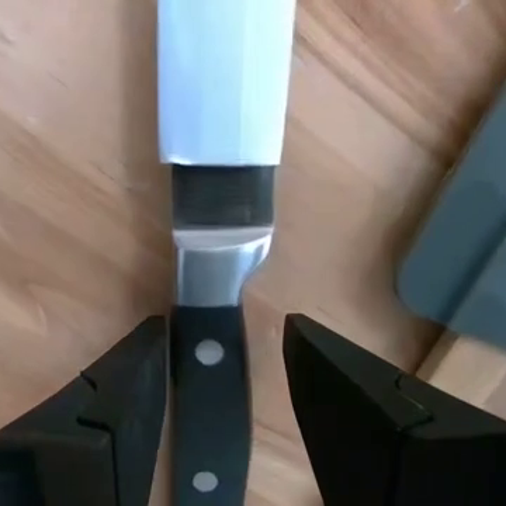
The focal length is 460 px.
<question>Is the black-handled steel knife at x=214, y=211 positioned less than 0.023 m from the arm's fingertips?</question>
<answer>no</answer>
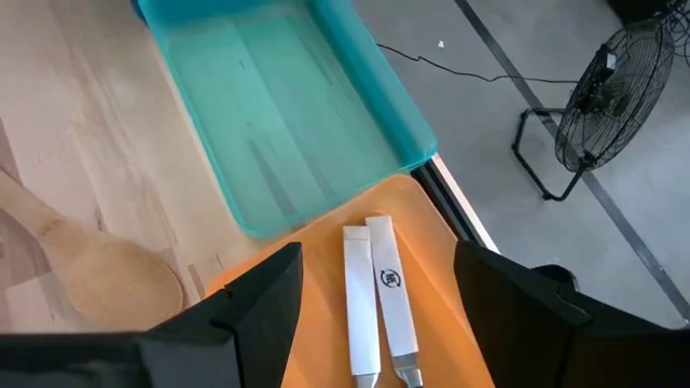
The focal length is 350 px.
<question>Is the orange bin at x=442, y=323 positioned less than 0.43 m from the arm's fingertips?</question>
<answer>yes</answer>
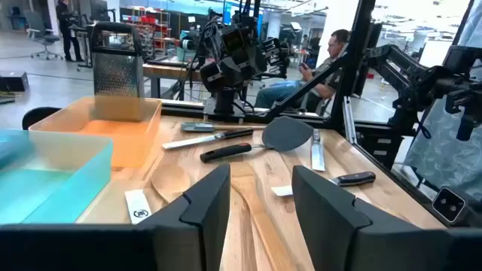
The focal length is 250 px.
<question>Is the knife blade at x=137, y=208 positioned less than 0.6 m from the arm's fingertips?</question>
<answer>yes</answer>
